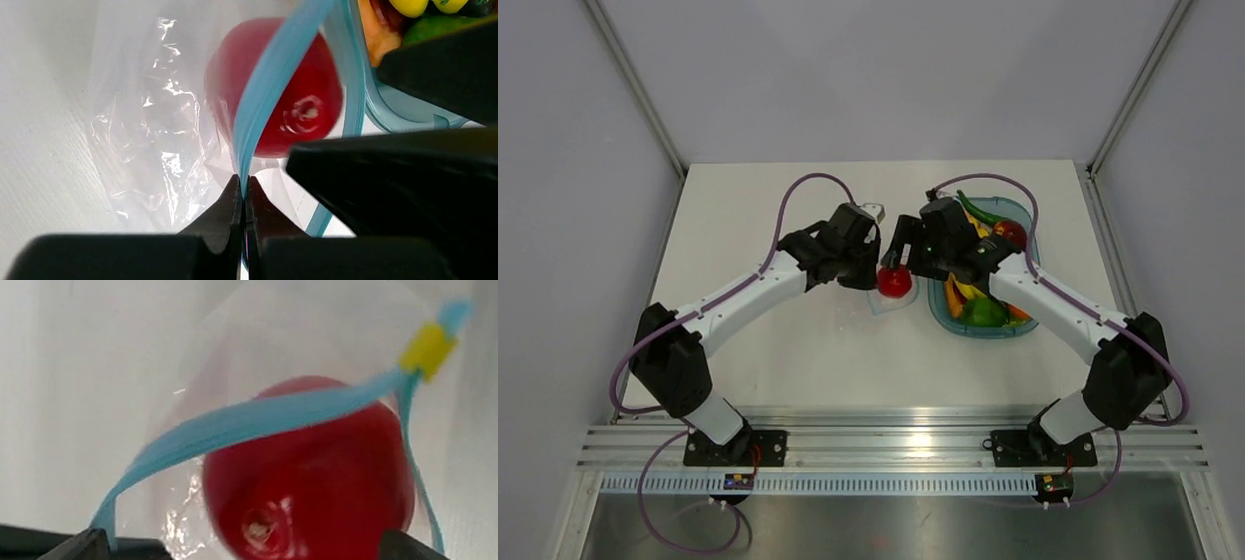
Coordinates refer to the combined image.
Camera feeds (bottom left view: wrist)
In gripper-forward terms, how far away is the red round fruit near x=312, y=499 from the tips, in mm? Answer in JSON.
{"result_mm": 28}
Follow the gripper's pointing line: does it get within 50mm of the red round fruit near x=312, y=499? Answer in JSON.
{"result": true}
